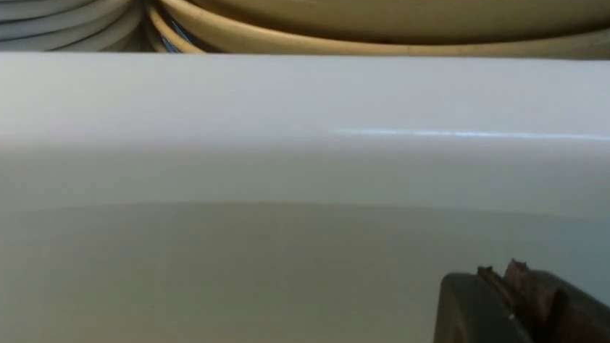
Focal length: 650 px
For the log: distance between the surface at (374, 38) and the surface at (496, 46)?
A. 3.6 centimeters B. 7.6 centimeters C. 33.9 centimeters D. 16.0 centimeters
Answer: A
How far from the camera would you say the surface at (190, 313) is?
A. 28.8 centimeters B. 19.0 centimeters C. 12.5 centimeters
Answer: B
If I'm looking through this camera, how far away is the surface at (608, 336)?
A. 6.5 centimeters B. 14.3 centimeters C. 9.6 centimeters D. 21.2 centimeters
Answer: C
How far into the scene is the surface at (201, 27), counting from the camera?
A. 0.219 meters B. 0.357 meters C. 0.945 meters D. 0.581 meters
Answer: A
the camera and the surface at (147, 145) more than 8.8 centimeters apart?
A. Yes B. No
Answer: A
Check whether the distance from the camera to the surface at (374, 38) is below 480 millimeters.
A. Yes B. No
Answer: A
